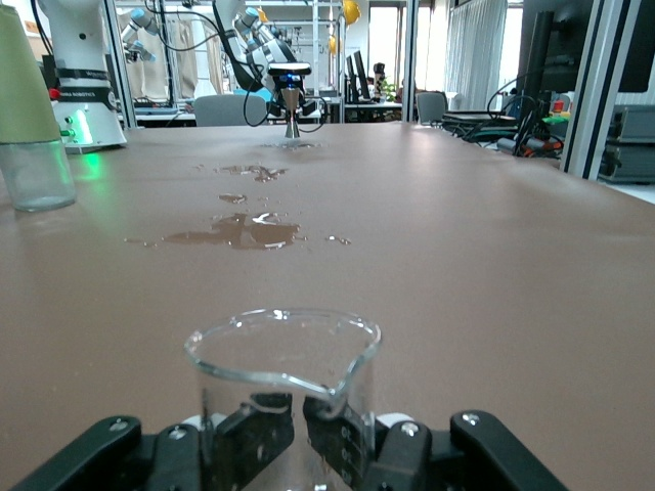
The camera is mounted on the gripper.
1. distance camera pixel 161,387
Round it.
It's roughly 8 inches from the lens.
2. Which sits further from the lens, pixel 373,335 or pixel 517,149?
It would be pixel 517,149.
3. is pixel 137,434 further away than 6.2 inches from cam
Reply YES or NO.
NO
